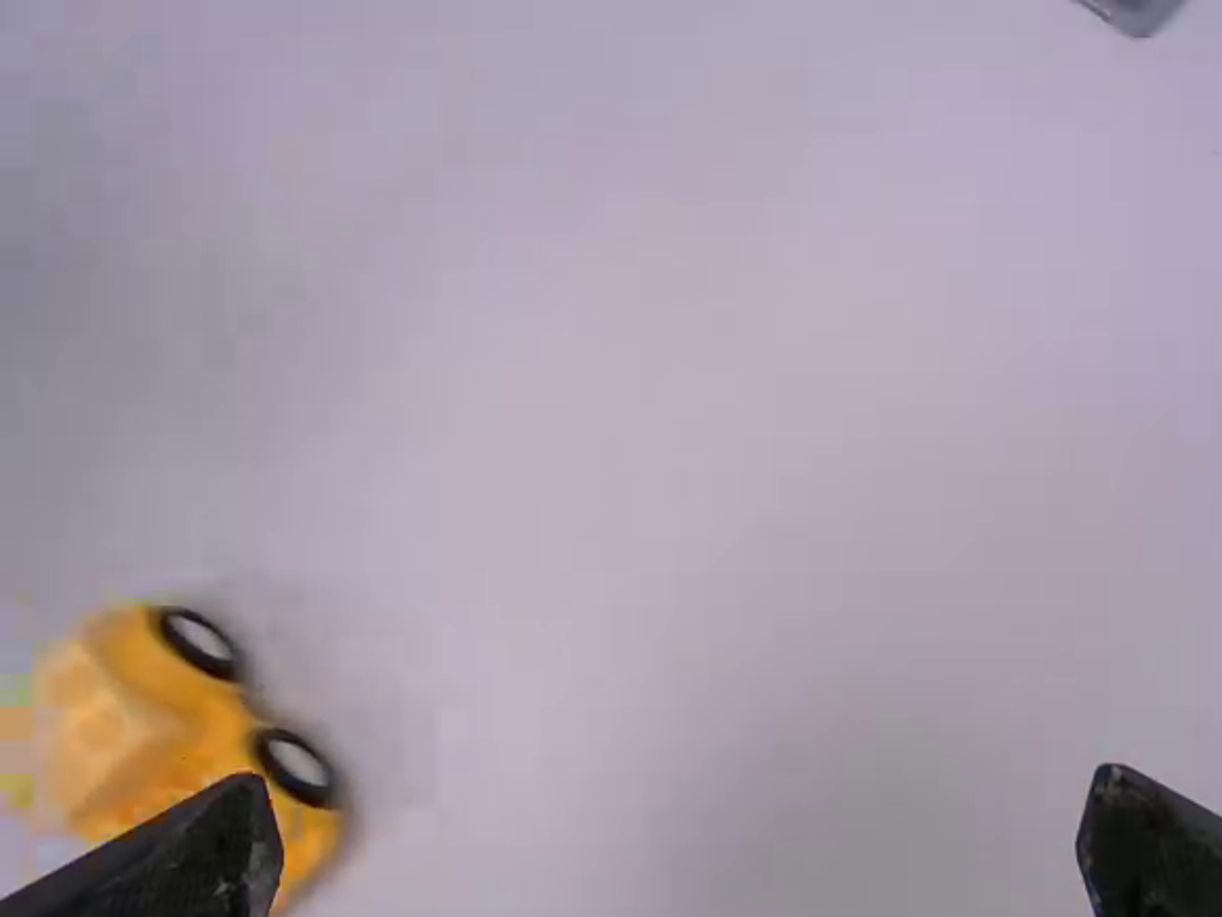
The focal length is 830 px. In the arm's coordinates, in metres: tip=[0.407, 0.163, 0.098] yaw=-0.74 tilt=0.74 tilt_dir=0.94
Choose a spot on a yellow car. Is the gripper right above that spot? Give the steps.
Yellow car: pixel (148, 720)
Spot straight below the gripper: (734, 782)
Gap right in the image ≈ -0.146 m
Gap up in the image ≈ 0.017 m
Image right, in the arm's axes = (cos(yaw), sin(yaw)) = (cos(-0.74), sin(-0.74)) = (0.738, -0.674)
Image up, in the arm's axes = (-sin(yaw), cos(yaw)) = (0.674, 0.738)
Move = gap right × image right + gap up × image up = -0.146 × (0.738, -0.674) + 0.017 × (0.674, 0.738) = (-0.096, 0.111) m
Goal = tip + move = (0.407, 0.163) + (-0.096, 0.111) = (0.311, 0.274) m
Distance to move = √((-0.096)² + 0.111²) = 0.147 m
Lined up (within 0.02 m)? 0.147 ≥ 0.02, so no
